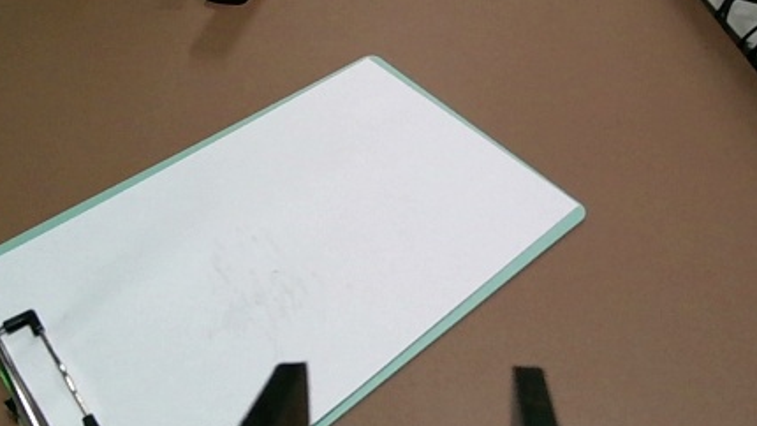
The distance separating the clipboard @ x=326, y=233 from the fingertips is 10 inches.
